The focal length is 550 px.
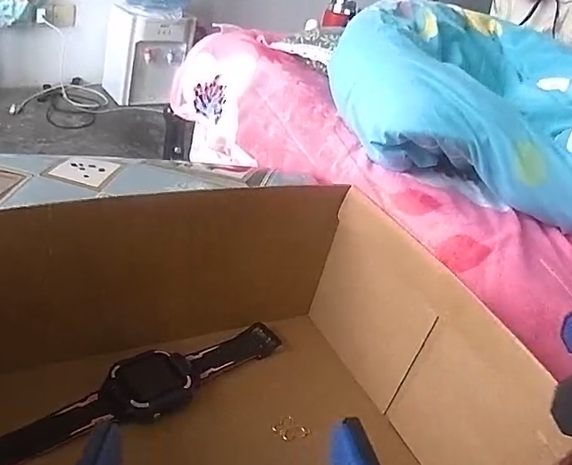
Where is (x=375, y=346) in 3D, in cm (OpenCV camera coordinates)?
(5.9, 7.4, 35.0)

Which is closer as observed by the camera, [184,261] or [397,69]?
[184,261]

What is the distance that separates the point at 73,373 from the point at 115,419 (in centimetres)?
4.6

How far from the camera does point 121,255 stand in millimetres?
299

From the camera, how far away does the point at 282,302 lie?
1.280 ft

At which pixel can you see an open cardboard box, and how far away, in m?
[83,258], 0.286 m

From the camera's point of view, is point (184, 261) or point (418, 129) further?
point (418, 129)

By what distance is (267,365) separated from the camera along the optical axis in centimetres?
36.1

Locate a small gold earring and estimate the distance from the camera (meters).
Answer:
(290, 429), 0.318 meters

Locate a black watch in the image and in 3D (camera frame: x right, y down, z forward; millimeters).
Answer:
(136, 392), at (-85, 90, 294)

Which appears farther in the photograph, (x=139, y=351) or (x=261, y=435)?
(x=139, y=351)

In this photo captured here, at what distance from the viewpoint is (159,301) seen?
0.331 meters

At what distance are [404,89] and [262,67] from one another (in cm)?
32.8

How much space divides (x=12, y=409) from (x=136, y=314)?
3.81 inches

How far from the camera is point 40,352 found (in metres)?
0.302

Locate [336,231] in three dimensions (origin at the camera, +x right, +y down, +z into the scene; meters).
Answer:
(0.035, -0.001, 0.374)

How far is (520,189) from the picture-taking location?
0.564m

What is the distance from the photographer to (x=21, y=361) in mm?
297

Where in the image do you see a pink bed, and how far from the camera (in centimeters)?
[538, 258], 52.1 centimeters

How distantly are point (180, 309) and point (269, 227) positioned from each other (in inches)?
3.03

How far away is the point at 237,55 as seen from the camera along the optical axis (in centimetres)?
86.0
